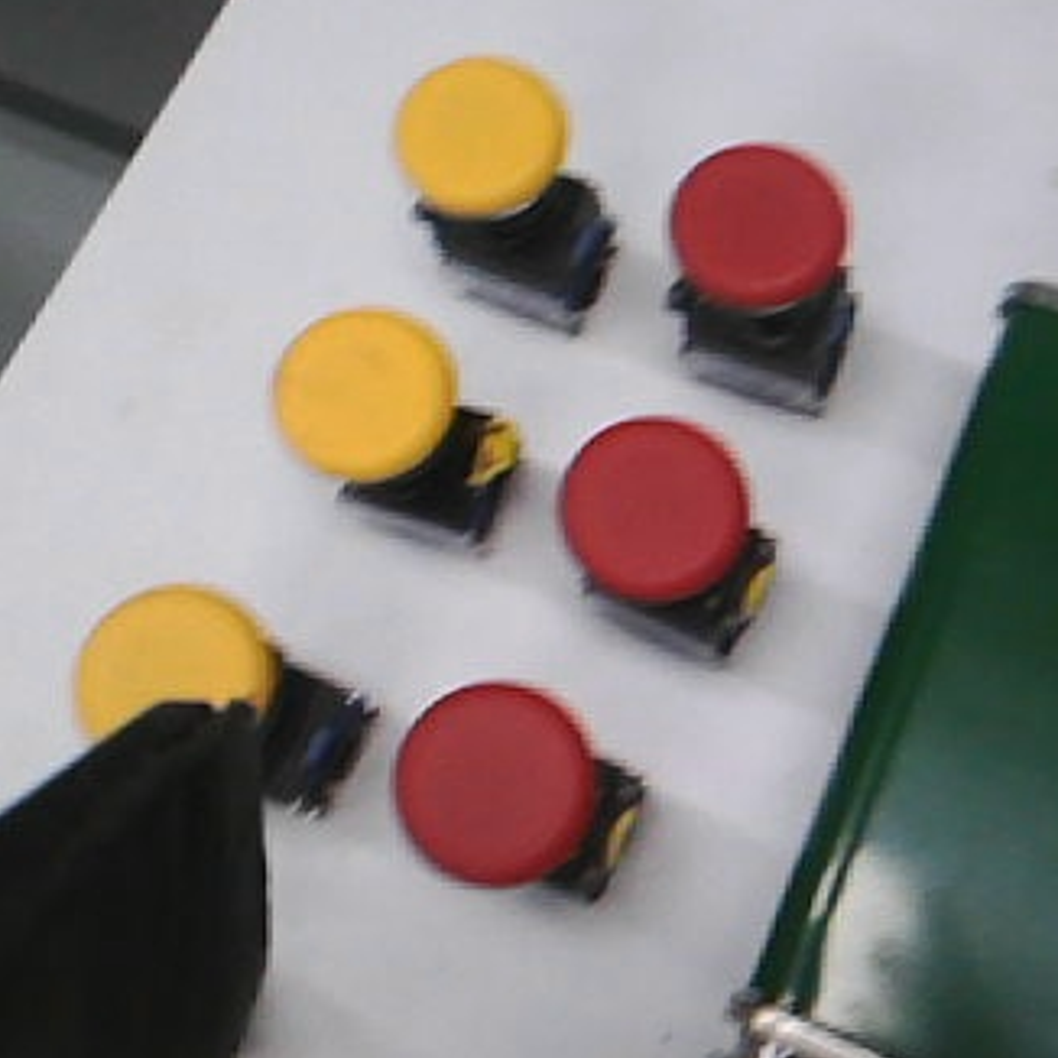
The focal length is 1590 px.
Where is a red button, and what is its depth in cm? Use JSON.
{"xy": [757, 222], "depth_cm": 32.7}
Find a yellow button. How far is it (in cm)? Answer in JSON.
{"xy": [481, 124], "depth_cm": 33.9}
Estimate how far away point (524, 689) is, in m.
0.299
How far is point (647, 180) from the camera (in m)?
0.416
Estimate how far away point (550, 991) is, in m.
0.351
